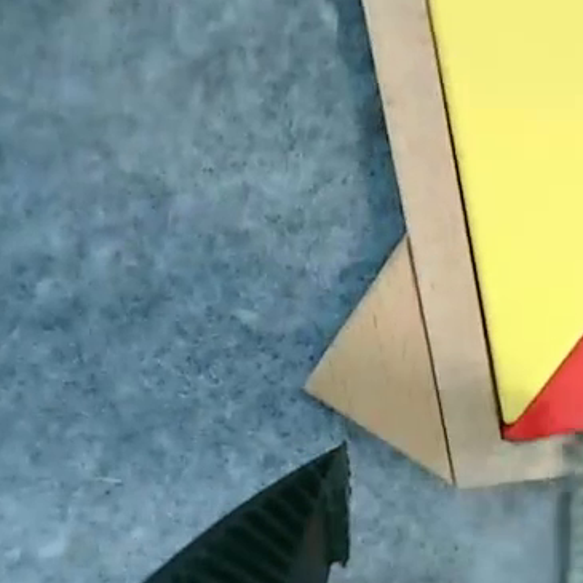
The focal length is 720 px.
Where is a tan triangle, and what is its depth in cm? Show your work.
Location: (372, 376)
Opposite edges: (307, 382), (430, 359)
Span in the image = sqrt((430 - 307)^2 + (382 - 359)^2) = 125 px
Physical span ≈ 2.4 cm
Depth = focal length * physical span / span in the image = 720 * 2.4 / 125 = 13.8 cm
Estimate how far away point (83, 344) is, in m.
0.15
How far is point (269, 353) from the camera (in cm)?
14.3
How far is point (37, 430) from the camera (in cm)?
15.2
